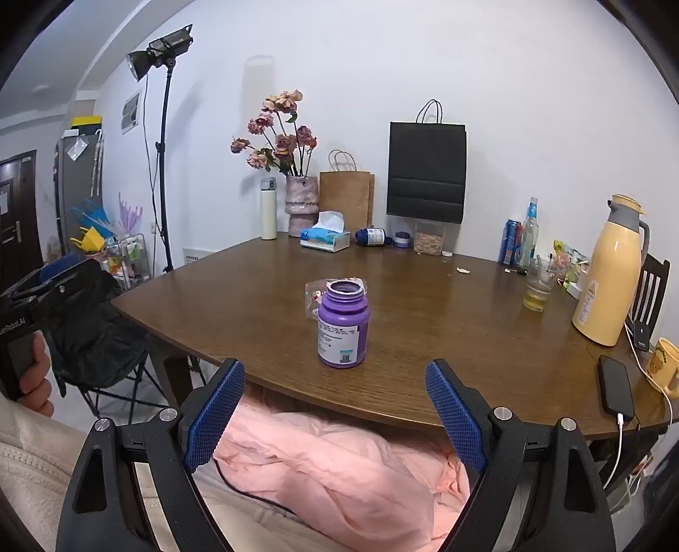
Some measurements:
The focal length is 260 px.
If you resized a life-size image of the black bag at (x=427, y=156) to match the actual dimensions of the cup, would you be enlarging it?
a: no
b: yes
a: no
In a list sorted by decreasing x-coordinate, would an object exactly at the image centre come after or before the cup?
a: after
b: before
a: after
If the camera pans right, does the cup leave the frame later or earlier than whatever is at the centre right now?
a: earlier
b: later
b: later
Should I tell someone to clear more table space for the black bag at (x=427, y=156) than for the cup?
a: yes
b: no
a: yes
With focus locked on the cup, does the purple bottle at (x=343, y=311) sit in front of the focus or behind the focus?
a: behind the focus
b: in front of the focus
b: in front of the focus
